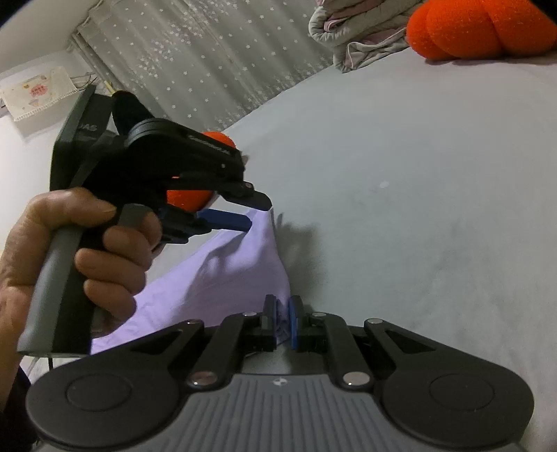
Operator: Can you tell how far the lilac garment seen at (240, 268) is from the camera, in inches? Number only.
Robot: 8.6
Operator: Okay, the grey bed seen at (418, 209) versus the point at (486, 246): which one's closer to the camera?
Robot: point at (486, 246)
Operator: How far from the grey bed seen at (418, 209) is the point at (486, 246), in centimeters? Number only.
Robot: 5.8
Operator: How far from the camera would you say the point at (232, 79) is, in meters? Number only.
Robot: 1.957
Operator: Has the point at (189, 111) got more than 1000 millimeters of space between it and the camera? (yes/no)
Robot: yes
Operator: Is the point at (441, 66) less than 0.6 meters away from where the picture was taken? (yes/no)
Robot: yes
